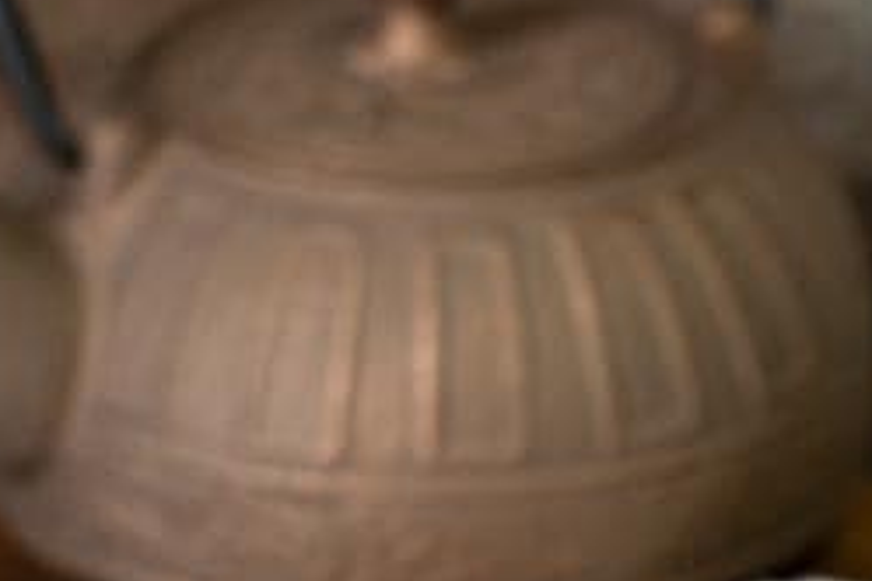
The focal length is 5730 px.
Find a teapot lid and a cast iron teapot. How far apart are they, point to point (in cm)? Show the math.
Teapot lid: at (436, 71), depth ≈ 87.6 cm
Cast iron teapot: at (400, 250), depth ≈ 86.1 cm
Gap across the image ≈ 2.9 cm
Depth gap = 87.6 − 86.1 = 1.5 cm
Straight-line distance = √(gap across the image² + depth gap²) = √(2.9² + 1.5²) = 3.3 cm
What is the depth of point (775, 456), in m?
0.888
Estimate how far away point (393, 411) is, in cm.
86.1
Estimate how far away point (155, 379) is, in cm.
86.8
